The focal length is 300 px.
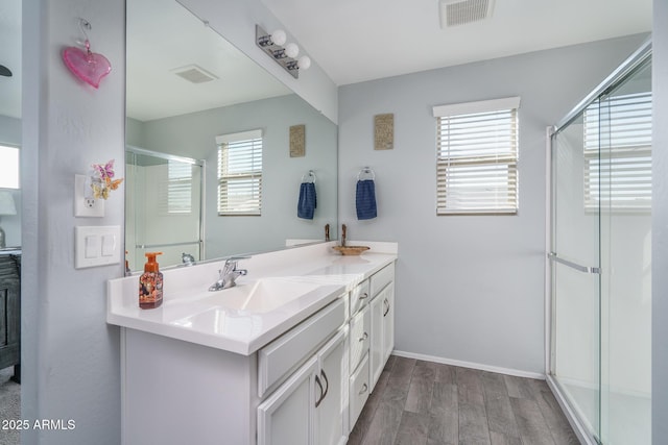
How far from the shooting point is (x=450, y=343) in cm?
238

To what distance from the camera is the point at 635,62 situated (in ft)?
3.80

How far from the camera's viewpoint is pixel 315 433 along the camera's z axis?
1.09 m

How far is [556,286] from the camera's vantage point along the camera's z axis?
206cm

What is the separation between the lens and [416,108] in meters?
2.46

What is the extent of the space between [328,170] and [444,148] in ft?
3.15

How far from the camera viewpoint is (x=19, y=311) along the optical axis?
5.99 ft

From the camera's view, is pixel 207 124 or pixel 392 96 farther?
pixel 392 96

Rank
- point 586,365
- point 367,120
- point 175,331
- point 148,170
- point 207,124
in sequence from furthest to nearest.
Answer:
point 367,120 > point 586,365 > point 207,124 > point 148,170 > point 175,331

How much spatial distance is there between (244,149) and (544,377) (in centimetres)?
257

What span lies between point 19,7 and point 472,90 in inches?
101

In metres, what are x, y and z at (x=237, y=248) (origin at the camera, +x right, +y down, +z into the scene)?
(-0.50, 0.14, 1.54)

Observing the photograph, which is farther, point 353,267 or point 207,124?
point 353,267

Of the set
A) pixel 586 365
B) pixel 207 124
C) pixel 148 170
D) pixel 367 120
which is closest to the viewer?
pixel 148 170

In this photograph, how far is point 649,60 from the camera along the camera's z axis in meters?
1.11

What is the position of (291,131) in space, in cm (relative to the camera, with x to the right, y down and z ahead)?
(-29, -63, 205)

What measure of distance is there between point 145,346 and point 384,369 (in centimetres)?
182

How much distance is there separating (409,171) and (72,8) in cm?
214

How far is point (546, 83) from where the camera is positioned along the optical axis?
7.04 feet

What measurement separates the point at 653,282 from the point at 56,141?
175cm

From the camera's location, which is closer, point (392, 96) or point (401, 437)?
point (401, 437)

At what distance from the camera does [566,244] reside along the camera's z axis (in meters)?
1.90

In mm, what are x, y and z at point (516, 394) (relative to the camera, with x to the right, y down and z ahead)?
(1206, 1141, 1966)
